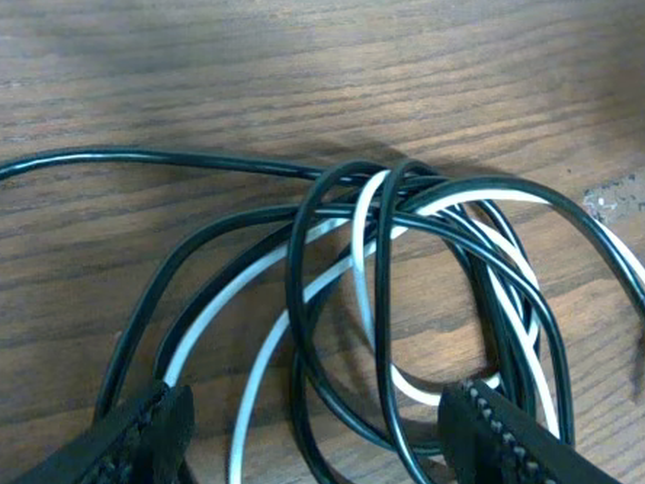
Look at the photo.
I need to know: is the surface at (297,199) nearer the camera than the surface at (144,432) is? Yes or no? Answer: no
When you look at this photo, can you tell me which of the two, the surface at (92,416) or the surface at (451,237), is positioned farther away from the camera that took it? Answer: The farther one is the surface at (451,237).
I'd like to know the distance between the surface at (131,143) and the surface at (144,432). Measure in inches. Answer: About 3.6 in.
